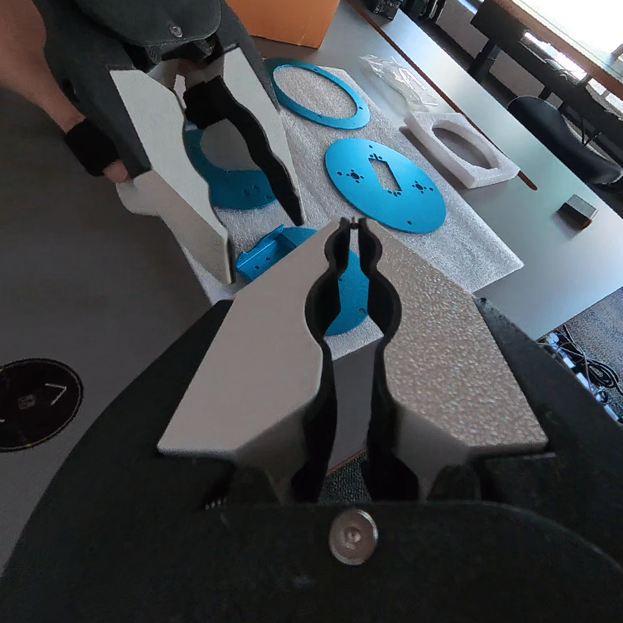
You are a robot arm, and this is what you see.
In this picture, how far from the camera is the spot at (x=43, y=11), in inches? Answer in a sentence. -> The estimated depth of the spot at (x=43, y=11) from the camera is 5.8 inches.
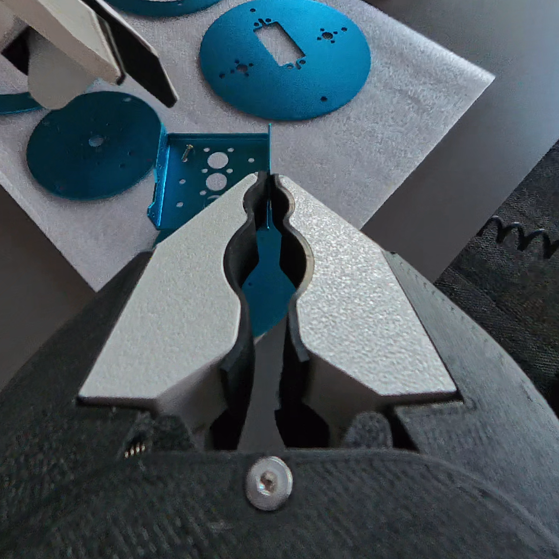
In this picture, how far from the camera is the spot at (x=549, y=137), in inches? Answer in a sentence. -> The estimated depth of the spot at (x=549, y=137) from the camera is 9.6 inches.
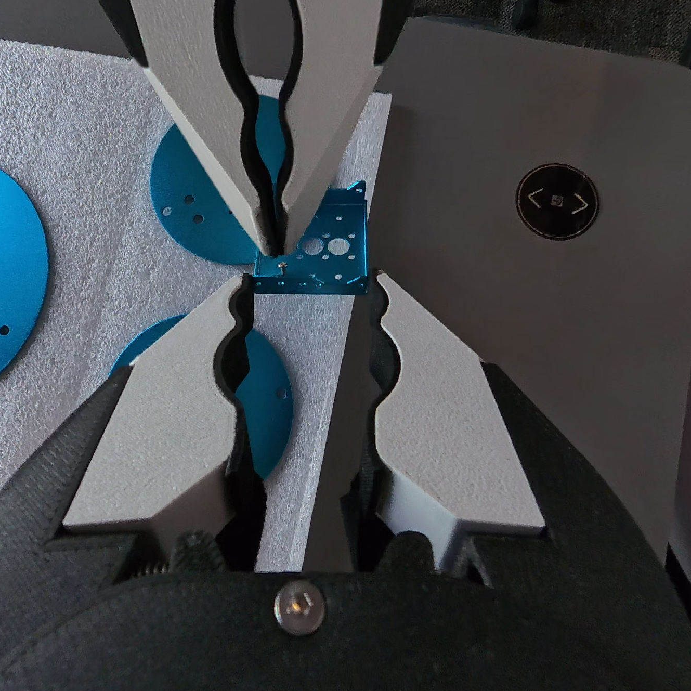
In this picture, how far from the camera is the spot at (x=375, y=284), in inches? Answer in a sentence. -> The estimated depth of the spot at (x=375, y=284) from the camera is 4.8 inches.
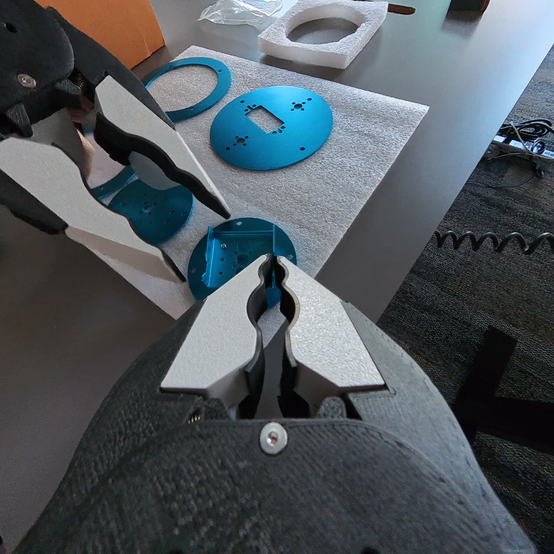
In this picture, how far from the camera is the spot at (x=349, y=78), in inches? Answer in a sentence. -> The estimated depth of the spot at (x=349, y=78) from the camera is 9.8 inches.
